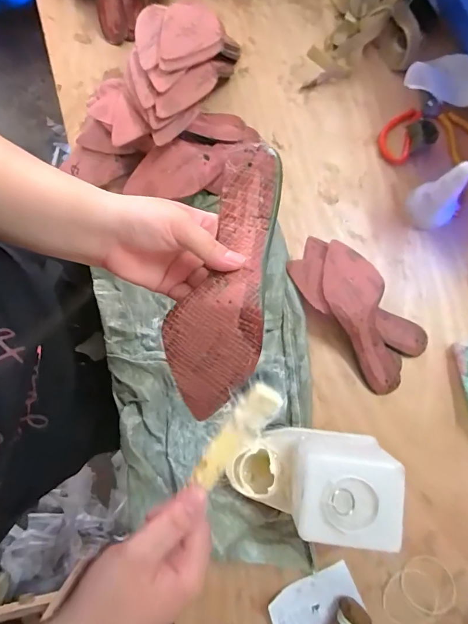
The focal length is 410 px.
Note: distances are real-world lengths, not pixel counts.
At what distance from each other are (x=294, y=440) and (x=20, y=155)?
45.9 centimetres

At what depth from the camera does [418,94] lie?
0.705m

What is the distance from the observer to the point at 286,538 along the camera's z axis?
57.2 cm

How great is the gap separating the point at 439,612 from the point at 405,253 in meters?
0.500

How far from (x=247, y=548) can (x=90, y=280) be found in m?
0.441

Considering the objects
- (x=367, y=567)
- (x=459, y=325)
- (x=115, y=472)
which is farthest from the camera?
(x=115, y=472)

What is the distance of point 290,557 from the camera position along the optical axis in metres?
0.551

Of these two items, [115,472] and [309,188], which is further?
[115,472]

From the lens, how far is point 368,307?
23.23 inches

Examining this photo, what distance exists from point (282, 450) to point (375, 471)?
0.118 m

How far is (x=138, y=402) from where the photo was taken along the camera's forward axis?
0.585 meters

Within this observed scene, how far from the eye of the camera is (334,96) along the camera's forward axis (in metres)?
0.709

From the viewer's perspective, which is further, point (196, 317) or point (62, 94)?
point (62, 94)

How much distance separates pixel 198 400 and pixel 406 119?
61.0 centimetres

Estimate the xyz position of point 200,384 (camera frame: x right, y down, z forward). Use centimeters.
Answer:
(-2.9, 6.1, 34.7)

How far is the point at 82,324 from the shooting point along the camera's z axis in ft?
1.989

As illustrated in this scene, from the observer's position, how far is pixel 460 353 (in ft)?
2.054

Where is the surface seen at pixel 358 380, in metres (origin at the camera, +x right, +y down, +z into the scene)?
(0.181, 0.101, 0.631)

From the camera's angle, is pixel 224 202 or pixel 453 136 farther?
pixel 453 136

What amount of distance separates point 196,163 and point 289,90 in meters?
0.238

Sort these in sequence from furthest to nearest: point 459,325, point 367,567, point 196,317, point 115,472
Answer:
1. point 115,472
2. point 459,325
3. point 367,567
4. point 196,317

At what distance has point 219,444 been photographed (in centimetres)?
28.3

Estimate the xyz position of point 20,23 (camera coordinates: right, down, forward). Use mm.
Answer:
(-764, -1031, 1400)
